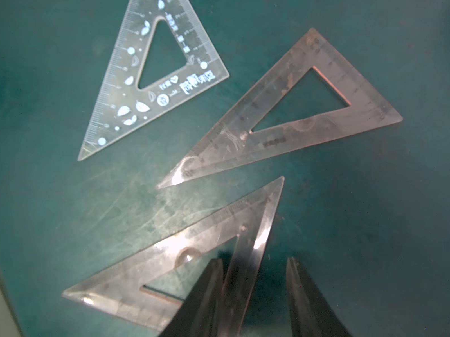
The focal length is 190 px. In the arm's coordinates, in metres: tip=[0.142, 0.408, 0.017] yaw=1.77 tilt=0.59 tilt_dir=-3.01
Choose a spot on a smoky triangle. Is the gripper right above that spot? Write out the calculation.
Smoky triangle: at (179, 257)
Spot straight below the gripper: (248, 266)
Gap right in the picture ~ -0.038 m
Gap up in the picture ~ 0.005 m
Picture right, in the arm's axes = (cos(yaw), sin(yaw)) = (cos(1.77), sin(1.77)) = (-0.198, 0.980)
Picture up, in the arm's axes = (-sin(yaw), cos(yaw)) = (-0.980, -0.198)
Move = gap right * picture right + gap up * picture up = -0.038 * (-0.198, 0.980) + 0.005 * (-0.980, -0.198) = (0.003, -0.038) m
New position = tip + move = (0.142, 0.408) + (0.003, -0.038) = (0.145, 0.370) m
Distance to move = sqrt(0.003**2 + (-0.038)**2) = 0.038 m
Lined up (within 0.02 m)? 0.038 >= 0.02, so no
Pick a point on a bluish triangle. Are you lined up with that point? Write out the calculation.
Bluish triangle: at (126, 95)
Spot straight below the gripper: (248, 266)
Gap right in the picture ~ -0.072 m
Gap up in the picture ~ 0.089 m
Picture right, in the arm's axes = (cos(yaw), sin(yaw)) = (cos(1.77), sin(1.77)) = (-0.198, 0.980)
Picture up, in the arm's axes = (-sin(yaw), cos(yaw)) = (-0.980, -0.198)
Move = gap right * picture right + gap up * picture up = -0.072 * (-0.198, 0.980) + 0.089 * (-0.980, -0.198) = (-0.073, -0.088) m
New position = tip + move = (0.142, 0.408) + (-0.073, -0.088) = (0.069, 0.320) m
Distance to move = sqrt((-0.073)**2 + (-0.088)**2) = 0.114 m
Lined up (within 0.02 m)? 0.114 >= 0.02, so no
